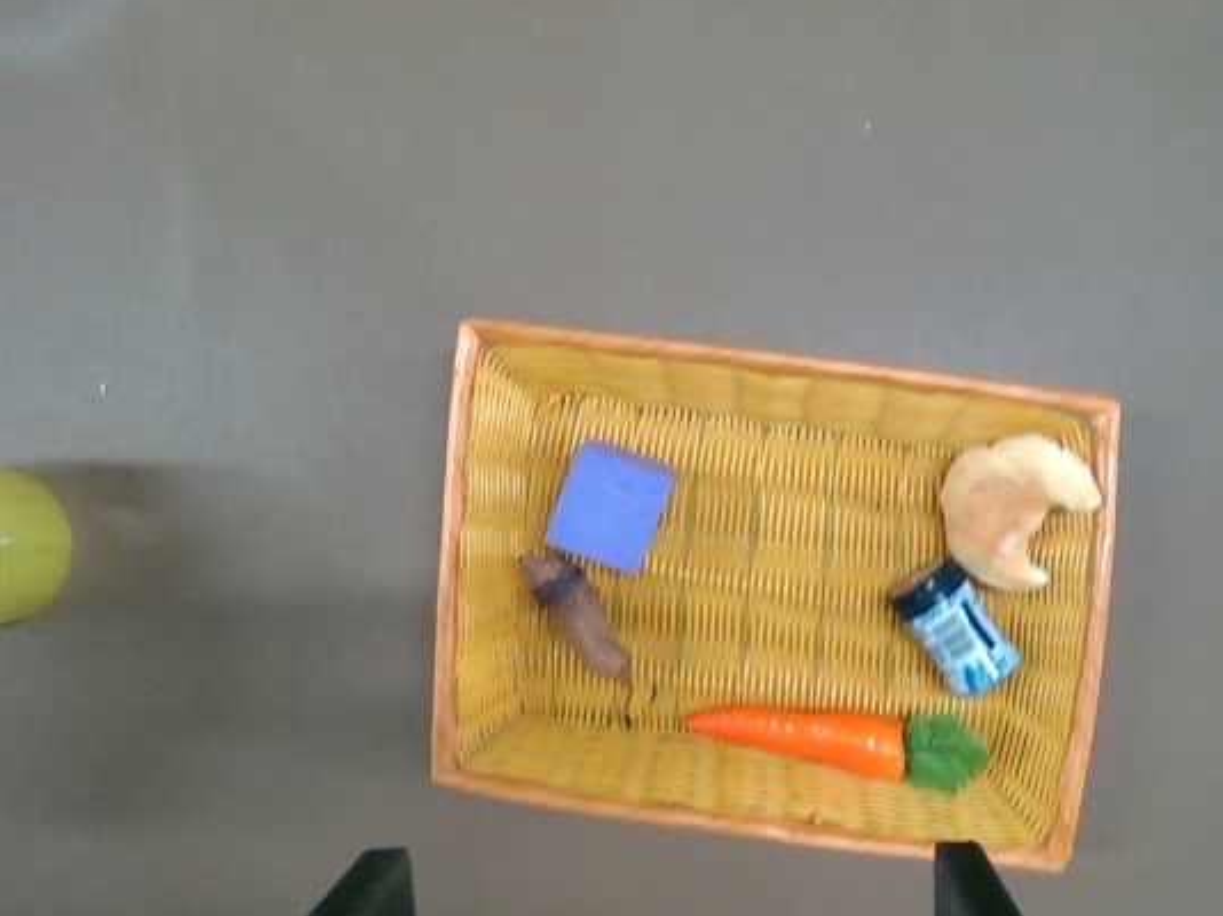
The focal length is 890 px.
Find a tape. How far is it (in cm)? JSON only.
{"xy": [26, 543], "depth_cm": 57.5}
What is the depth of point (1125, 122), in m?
0.56
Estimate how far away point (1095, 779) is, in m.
0.58
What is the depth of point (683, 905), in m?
0.60
